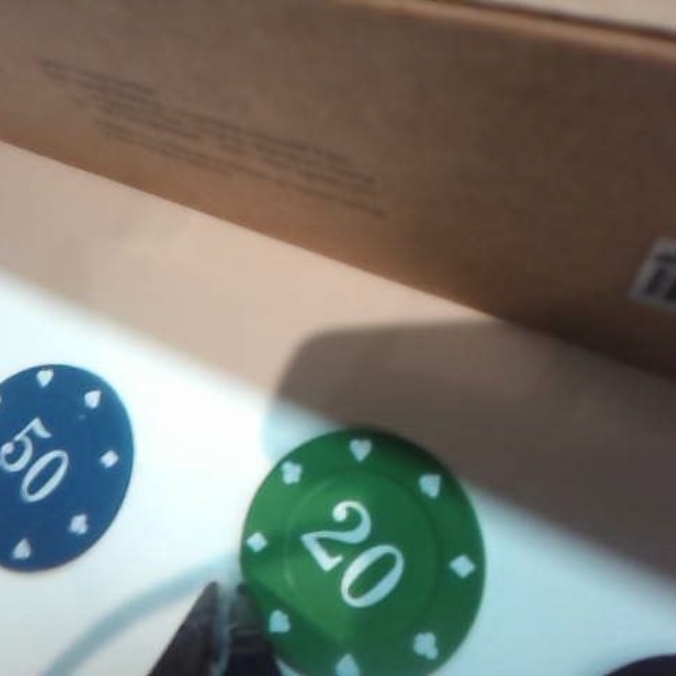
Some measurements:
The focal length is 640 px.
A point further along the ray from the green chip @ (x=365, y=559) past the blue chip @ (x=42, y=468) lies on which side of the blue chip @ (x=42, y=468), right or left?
left
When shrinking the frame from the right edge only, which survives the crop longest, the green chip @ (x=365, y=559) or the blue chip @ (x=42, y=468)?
the blue chip
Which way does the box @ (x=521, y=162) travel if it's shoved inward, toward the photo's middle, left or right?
left
